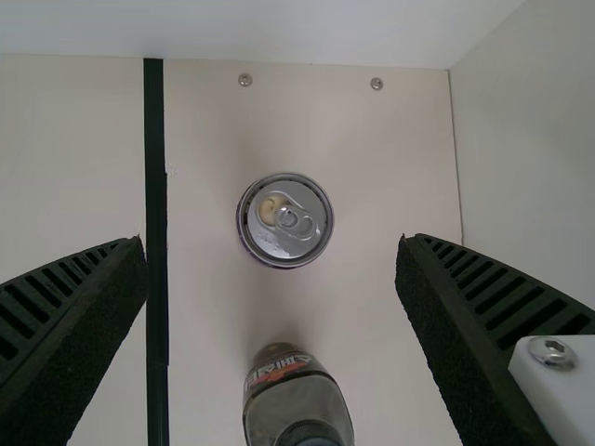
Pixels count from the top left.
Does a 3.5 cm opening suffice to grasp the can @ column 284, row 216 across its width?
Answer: No.
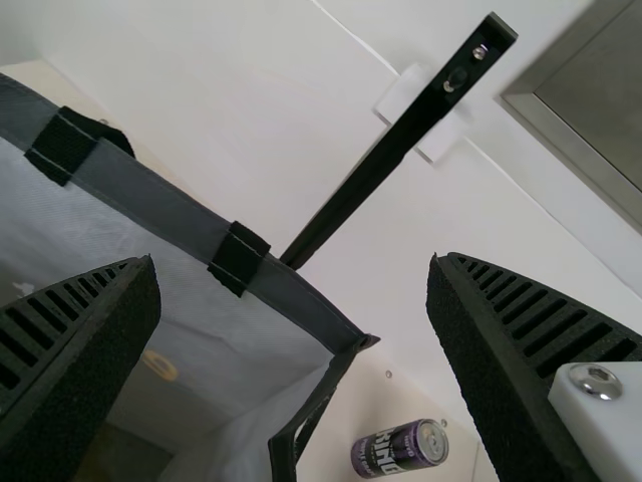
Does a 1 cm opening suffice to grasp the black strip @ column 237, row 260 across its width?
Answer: No.
